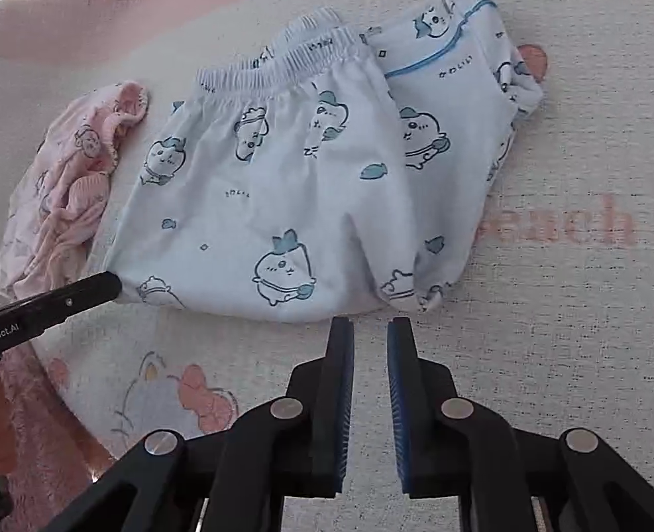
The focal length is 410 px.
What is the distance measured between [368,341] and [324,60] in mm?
163

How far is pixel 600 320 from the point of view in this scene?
0.487 ft

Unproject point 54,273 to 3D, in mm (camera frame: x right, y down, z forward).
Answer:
(-269, 13, 335)

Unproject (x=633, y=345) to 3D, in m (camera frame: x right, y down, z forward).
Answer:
(0.131, 0.038, 0.137)

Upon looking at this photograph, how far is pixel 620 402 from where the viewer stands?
0.134 meters

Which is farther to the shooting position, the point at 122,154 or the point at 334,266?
the point at 122,154

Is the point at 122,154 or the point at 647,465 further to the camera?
the point at 122,154

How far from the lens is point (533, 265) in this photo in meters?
0.171

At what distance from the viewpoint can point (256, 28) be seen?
352 mm

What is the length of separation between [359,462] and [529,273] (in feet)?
0.410

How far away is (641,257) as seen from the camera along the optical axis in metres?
0.143

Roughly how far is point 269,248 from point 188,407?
0.133m

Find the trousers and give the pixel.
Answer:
(287, 192)

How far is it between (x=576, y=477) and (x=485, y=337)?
12.7cm

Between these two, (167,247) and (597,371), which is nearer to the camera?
(597,371)

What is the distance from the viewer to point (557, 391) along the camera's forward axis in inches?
5.97

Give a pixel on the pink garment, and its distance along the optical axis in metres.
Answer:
(69, 186), 0.354 metres

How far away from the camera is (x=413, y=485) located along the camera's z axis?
2.52 inches

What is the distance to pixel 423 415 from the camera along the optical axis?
0.075 m
